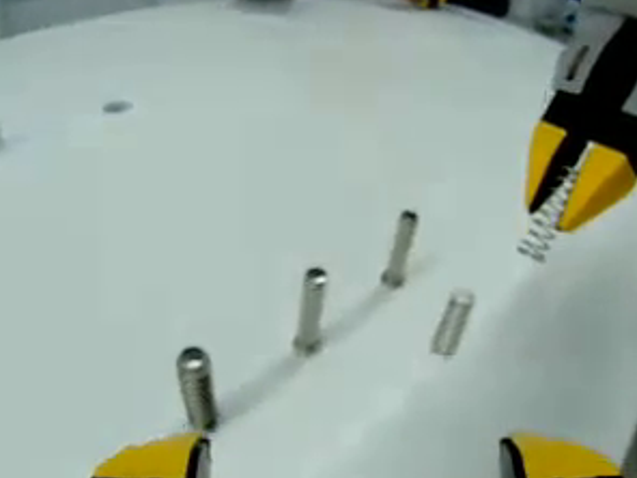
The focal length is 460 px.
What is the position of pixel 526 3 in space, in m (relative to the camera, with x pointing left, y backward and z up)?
(-1.083, -2.002, 1.248)

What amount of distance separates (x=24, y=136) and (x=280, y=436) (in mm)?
432

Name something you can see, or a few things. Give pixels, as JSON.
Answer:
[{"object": "loose spring", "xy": [539, 229]}]

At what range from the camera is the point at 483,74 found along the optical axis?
32.42 inches

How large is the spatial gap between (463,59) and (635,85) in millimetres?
791

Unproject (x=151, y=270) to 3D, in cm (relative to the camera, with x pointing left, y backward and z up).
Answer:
(11.6, -30.2, -2.2)

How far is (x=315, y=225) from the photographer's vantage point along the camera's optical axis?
1.197 feet

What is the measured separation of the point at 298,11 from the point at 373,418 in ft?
3.563

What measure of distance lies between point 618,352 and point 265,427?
0.259 m

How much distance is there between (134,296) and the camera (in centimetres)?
28.3

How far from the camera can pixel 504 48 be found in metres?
1.103

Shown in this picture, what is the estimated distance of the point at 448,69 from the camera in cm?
79.8

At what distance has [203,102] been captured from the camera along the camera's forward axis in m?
0.533

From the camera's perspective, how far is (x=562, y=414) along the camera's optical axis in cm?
24.0

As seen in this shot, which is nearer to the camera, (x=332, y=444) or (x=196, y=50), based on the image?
(x=332, y=444)

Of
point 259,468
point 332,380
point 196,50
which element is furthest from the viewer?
point 196,50

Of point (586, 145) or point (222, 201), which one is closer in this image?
point (586, 145)

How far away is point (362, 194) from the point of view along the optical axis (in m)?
0.409
